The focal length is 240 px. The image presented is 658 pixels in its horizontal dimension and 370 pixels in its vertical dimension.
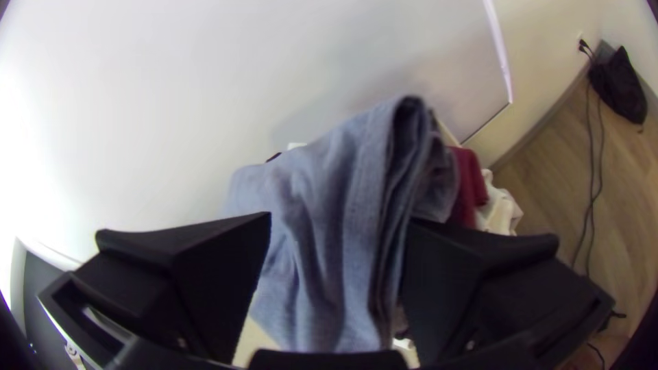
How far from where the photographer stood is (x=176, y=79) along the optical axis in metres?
0.318

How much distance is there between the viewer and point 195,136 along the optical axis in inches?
16.26

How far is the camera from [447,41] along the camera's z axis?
0.395 meters

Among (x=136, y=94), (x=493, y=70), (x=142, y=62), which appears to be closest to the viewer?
(x=142, y=62)

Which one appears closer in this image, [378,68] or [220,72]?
[220,72]

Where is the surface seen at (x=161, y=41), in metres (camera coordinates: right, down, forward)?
(-0.259, -0.179, 0.261)

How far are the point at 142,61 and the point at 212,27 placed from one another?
135mm

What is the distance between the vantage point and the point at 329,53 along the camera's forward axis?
370 millimetres

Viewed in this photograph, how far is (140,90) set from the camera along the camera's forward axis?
299 mm

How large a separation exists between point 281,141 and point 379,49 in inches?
10.55

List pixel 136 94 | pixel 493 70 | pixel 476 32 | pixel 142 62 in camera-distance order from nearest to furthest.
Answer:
pixel 142 62
pixel 136 94
pixel 476 32
pixel 493 70

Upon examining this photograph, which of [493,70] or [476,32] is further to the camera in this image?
[493,70]

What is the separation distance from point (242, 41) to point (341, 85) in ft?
0.642

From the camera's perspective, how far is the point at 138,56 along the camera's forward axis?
0.848ft

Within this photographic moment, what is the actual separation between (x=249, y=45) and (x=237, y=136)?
0.189 metres

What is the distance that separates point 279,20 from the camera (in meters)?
0.307

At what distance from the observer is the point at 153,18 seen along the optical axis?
0.749ft

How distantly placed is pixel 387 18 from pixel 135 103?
47.5 centimetres

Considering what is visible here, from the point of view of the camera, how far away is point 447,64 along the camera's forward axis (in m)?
0.436

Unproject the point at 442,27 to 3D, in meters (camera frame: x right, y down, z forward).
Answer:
(0.220, -0.255, 0.371)

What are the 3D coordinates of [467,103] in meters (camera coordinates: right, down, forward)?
(0.367, -0.145, 0.541)

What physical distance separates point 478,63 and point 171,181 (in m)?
0.793
